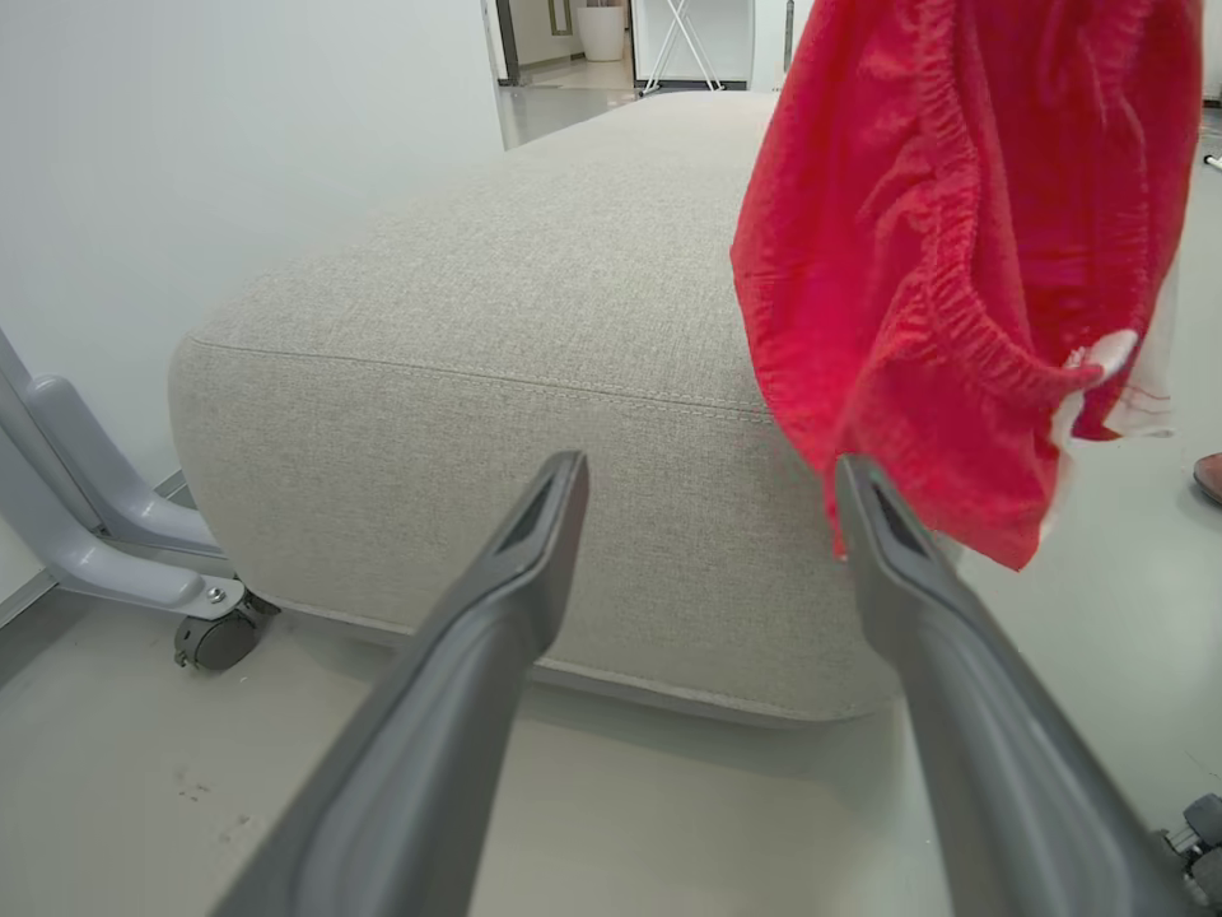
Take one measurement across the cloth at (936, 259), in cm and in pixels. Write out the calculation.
Actual size ≈ 14.4 cm
Endpoints: (737, 232), (1158, 291)
Apparent size = √((1158 - 737)² + (291 - 232)²) = 425 px
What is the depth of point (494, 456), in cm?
35.0
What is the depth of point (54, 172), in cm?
52.2
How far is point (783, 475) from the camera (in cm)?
32.5
